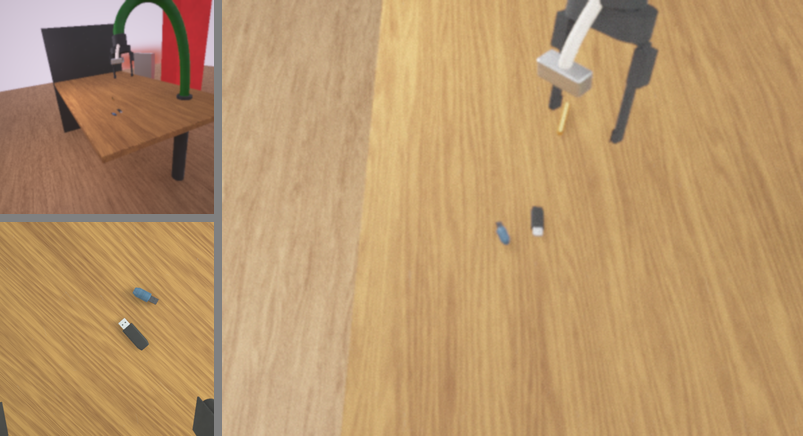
[request] How far into the scene is the plug located at x=134, y=334, counting from the camera?
[reply] About 261 millimetres.
[request] How far into the scene is the spot at pixel x=16, y=408, counting from the camera?
[reply] About 291 millimetres.
[request] How far into the scene is the spot at pixel x=131, y=349, counting from the camera?
[reply] About 271 millimetres.
[request] How far into the scene is the spot at pixel x=188, y=351, counting from the camera?
[reply] About 266 millimetres.
[request] How far into the scene is the spot at pixel x=175, y=428, counting from the camera?
[reply] About 278 millimetres.
[request] How far into the scene is the spot at pixel x=151, y=336, counting from the camera?
[reply] About 267 millimetres.
[request] How far does the spot at pixel x=132, y=430 lie from the point of view of this shot?
[reply] About 283 millimetres.
[request] what depth is the spot at pixel x=172, y=306 at
[reply] About 261 millimetres.
